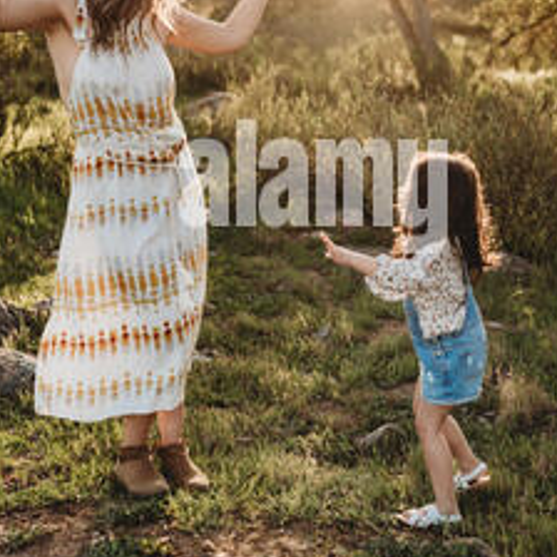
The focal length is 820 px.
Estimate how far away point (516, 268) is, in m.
6.56
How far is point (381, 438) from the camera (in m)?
3.97
